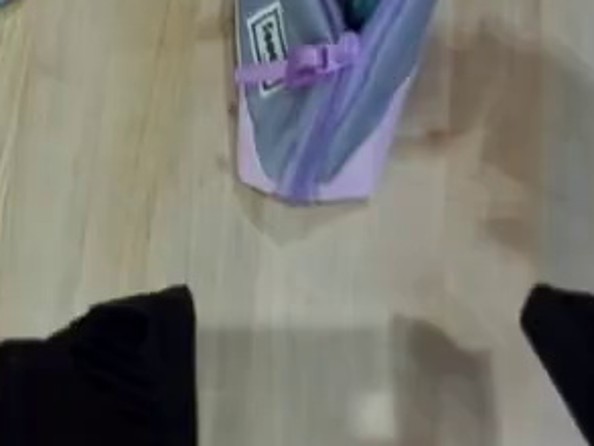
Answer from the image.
I'd like the distance from the camera to pixel (45, 33).
Answer:
roughly 40.1 cm
What's the camera's distance to pixel (337, 252)?
Answer:
roughly 37.9 cm
How far is pixel (562, 436) from where the picture was taken?
Answer:
roughly 36.3 cm
I'm wondering how far pixel (65, 321) is from pixel (562, 436).
Answer:
roughly 24.6 cm
What's the 3D distance pixel (457, 96) to pixel (258, 418)?
Answer:
roughly 19.5 cm
